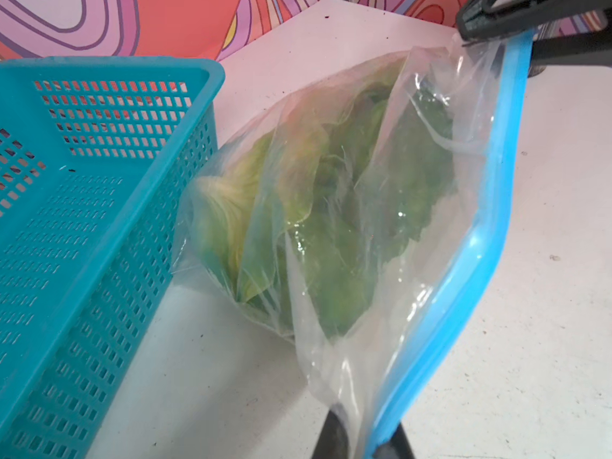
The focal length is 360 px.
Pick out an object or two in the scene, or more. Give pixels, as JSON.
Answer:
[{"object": "blue zip strip", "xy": [484, 262]}, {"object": "teal basket", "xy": [91, 238]}]

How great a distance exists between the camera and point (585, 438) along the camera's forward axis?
8.11 inches

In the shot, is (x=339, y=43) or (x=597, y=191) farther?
(x=339, y=43)

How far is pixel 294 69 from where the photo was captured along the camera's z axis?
0.53m

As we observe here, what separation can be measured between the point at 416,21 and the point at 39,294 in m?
0.59

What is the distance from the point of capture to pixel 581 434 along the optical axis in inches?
8.17

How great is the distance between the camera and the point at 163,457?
0.26 m

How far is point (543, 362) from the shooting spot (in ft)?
0.77

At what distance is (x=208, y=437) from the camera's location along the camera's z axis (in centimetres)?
25.6

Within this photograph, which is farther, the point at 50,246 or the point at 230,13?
the point at 230,13

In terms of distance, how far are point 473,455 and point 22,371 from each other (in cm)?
24.6

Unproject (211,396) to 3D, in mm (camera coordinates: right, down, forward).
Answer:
(-64, 111, 271)

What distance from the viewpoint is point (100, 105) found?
40.3 centimetres

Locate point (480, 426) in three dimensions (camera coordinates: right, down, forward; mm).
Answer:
(114, 120, 223)

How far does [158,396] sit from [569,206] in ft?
1.23

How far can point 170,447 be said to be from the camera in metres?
0.26

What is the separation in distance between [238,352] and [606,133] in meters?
0.42

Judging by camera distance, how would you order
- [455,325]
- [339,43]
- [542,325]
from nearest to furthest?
[455,325] → [542,325] → [339,43]
